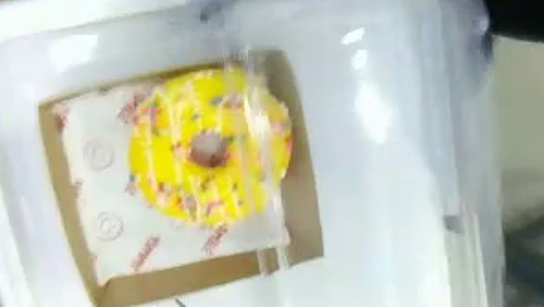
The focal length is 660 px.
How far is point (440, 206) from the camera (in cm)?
45.8
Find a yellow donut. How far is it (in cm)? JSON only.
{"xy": [204, 170], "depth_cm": 36.8}
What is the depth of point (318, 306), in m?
0.445
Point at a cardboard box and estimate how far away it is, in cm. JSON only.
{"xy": [118, 293], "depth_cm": 37.5}
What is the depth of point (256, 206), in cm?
38.7
